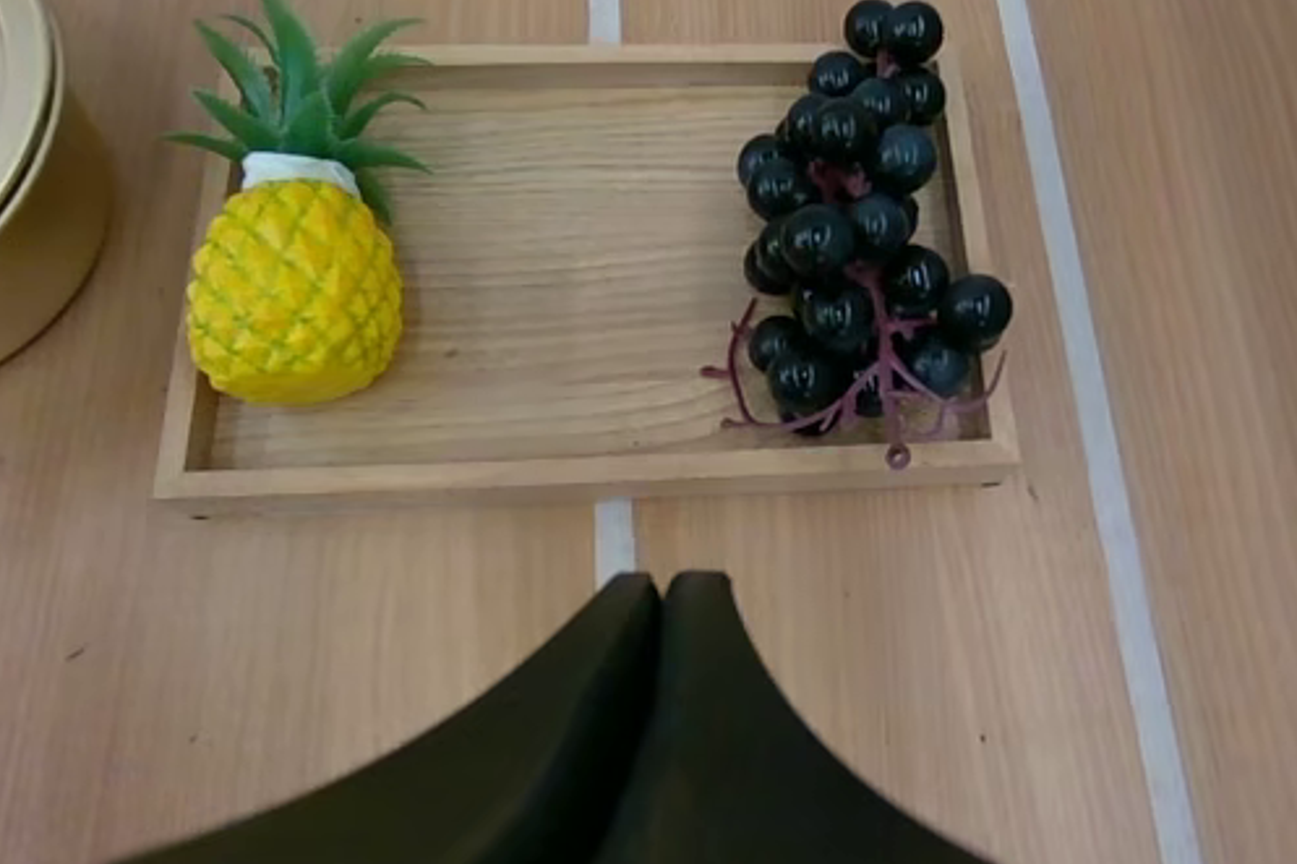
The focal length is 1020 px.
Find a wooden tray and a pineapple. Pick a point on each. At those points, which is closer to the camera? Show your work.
Wooden tray: pixel (575, 236), depth ≈ 35.3 cm
Pineapple: pixel (296, 291), depth ≈ 27.9 cm
Compare the depths: 27.9 < 35.3
Closer to the camera: pineapple
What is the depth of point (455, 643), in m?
0.31
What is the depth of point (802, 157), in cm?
32.8
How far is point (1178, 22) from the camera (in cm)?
41.6
